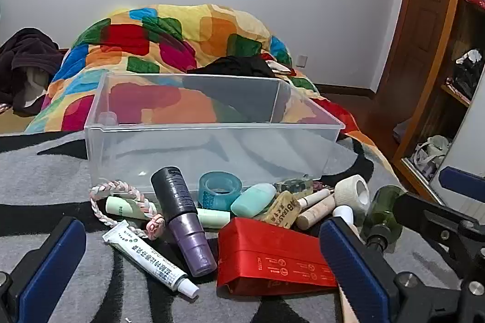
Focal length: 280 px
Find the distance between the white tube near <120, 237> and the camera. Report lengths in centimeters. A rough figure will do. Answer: 20cm
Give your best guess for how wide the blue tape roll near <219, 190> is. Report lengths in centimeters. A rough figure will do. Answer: 4cm
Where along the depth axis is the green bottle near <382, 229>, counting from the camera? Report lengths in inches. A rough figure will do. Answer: 8in
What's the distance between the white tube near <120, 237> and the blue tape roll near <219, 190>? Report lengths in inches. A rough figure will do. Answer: 4in
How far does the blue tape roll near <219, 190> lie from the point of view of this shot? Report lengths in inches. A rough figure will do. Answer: 10in
